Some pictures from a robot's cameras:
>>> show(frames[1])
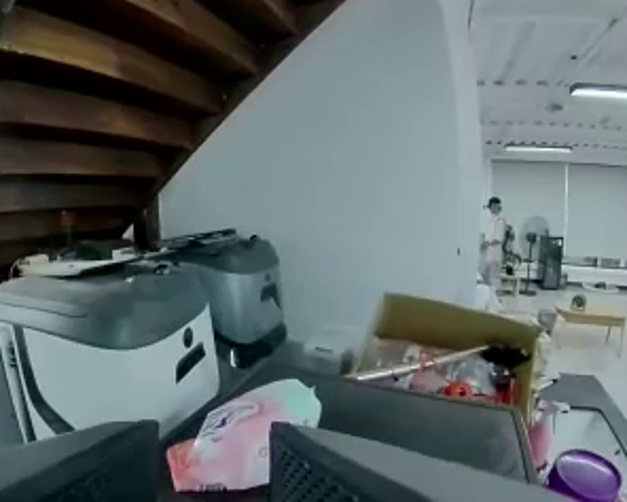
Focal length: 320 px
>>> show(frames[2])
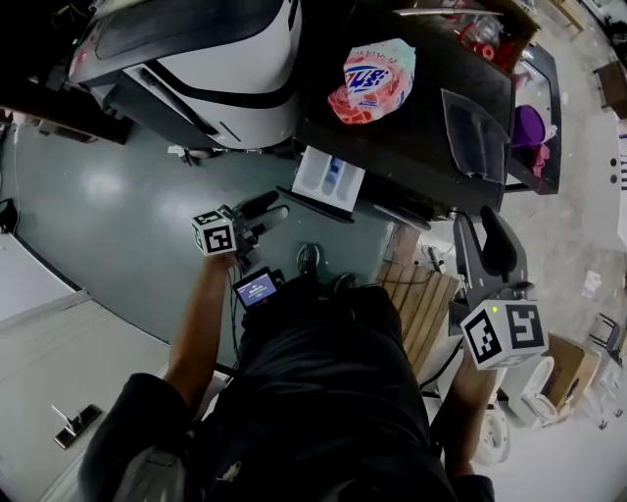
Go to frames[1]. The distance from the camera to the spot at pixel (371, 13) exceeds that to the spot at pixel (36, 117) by 0.5 m.
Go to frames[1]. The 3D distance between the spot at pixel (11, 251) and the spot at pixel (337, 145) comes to 1.9 m.
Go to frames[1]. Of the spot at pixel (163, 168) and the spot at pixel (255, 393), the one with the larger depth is the spot at pixel (163, 168).
